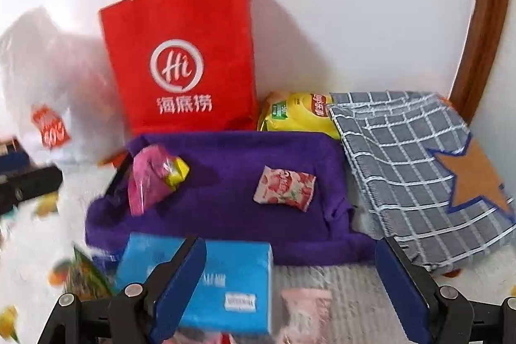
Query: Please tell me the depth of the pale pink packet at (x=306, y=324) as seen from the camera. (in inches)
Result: Depth: 8.4 inches.
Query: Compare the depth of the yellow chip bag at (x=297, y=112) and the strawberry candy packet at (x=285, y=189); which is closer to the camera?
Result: The closer one is the strawberry candy packet.
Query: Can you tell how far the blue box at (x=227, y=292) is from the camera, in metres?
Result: I'd estimate 0.197 metres.
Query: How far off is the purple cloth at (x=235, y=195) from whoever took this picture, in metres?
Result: Roughly 0.348 metres.
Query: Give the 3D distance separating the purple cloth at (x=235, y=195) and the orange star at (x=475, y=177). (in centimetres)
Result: Best guess: 37.8 centimetres.
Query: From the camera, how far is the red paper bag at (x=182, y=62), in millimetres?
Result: Its depth is about 325 millimetres.
